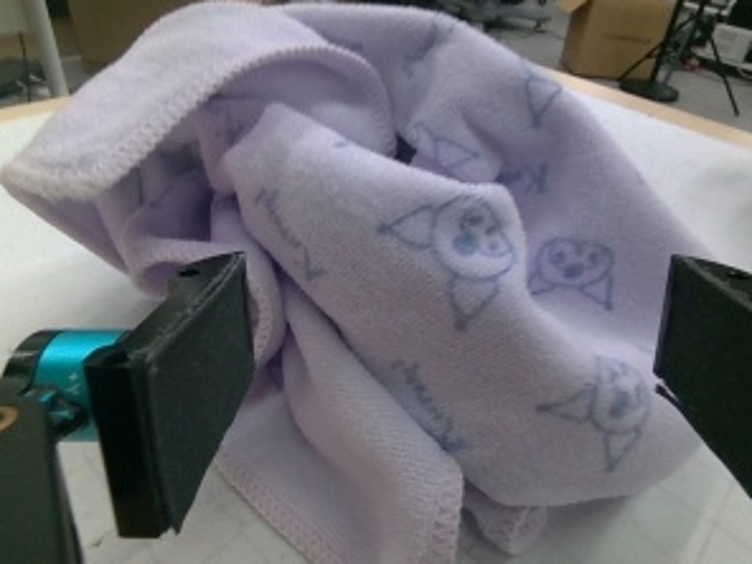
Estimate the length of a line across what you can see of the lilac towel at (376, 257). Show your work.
Real size ≈ 17.9 cm
Endpoints: (173, 12), (579, 501)
Size in pixels = sqrt((579 - 173)^2 + (501 - 12)^2) = 636 px
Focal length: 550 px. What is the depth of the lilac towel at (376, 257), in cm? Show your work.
Distance = focal length * real size / size in pixels = 550 * 17.9 / 636 = 15.5 cm
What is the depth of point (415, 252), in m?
0.13
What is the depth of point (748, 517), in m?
0.17
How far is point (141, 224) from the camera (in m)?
0.16
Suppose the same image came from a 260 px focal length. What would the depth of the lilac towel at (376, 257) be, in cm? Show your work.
Distance = focal length * real size / size in pixels = 260 * 17.9 / 636 = 7.3 cm
